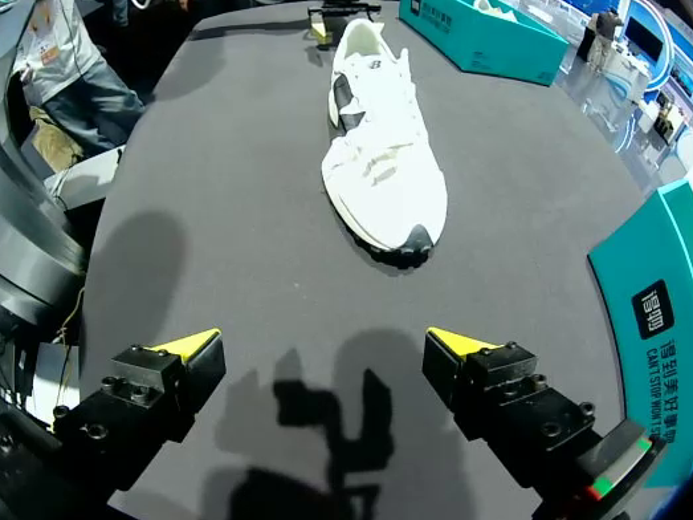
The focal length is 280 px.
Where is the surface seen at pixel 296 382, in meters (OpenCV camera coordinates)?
(-0.038, 0.098, 0.205)

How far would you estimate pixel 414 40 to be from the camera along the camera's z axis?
1.615 feet

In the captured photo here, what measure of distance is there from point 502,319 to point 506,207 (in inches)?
5.30

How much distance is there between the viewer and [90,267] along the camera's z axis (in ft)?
0.755

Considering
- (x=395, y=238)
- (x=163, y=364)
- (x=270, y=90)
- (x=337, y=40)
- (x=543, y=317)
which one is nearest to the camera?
(x=163, y=364)

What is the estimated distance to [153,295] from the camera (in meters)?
0.226

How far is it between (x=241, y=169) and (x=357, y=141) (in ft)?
0.486

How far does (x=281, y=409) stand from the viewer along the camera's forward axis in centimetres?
19.5

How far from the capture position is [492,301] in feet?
0.788

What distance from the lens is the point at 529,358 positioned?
7.2 cm

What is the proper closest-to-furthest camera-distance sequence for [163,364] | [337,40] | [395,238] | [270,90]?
1. [163,364]
2. [395,238]
3. [270,90]
4. [337,40]

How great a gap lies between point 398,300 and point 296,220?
0.122m

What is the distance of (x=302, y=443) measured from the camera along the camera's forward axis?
184 mm

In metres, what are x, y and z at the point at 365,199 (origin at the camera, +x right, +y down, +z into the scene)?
(0.015, -0.049, 0.224)

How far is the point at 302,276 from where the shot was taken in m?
0.244

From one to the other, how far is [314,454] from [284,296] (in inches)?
5.39

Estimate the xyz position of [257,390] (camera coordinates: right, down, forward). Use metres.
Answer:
(-0.068, 0.106, 0.200)

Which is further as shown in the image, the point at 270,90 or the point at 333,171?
the point at 270,90

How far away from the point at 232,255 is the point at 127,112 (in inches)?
56.51

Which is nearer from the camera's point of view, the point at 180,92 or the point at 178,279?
the point at 178,279

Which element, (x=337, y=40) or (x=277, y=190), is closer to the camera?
(x=277, y=190)

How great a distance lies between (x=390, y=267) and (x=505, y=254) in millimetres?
129

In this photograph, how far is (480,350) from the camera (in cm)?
8.6
